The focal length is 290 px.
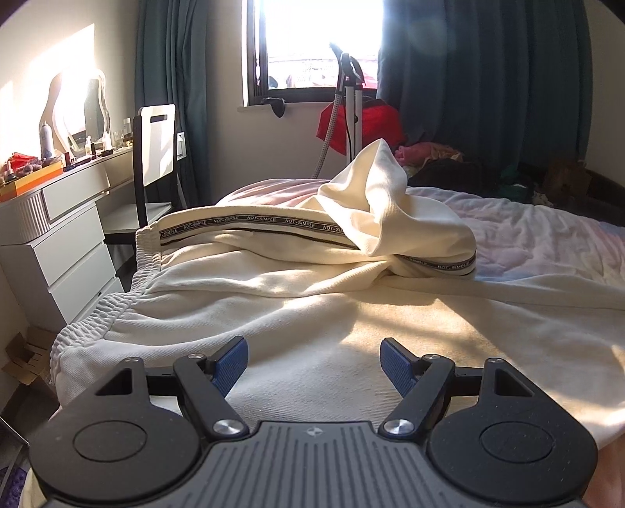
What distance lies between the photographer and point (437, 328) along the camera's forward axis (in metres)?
0.267

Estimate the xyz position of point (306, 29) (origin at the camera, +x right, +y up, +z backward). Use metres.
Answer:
(-0.054, 1.490, -1.340)

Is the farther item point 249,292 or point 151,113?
point 151,113

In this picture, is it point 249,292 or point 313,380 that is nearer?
point 313,380

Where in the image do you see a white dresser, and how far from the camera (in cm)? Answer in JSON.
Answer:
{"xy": [70, 241], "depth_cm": 75.6}

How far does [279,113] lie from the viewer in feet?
4.994

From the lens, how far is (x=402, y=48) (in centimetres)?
117.2

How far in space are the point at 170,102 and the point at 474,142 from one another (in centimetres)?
188.1

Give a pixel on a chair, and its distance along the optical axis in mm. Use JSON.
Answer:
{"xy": [154, 156], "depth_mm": 1081}

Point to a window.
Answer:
(316, 47)

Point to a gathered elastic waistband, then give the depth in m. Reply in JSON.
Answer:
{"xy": [98, 313], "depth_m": 0.242}

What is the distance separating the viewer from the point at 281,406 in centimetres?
19.2

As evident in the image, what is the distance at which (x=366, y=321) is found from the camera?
279 mm

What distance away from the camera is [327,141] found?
1.167 metres

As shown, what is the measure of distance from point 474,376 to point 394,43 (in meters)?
1.697

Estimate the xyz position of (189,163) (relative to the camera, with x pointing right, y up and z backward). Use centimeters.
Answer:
(-82.2, 69.5, -168.0)

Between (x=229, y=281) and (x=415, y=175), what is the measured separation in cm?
109.6

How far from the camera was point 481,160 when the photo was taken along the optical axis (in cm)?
143.2

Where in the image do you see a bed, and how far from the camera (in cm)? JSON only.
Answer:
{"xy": [546, 233], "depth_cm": 48.1}

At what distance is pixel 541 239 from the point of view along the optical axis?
46.5 cm

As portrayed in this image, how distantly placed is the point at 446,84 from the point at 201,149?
1535mm

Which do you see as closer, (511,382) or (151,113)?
(511,382)
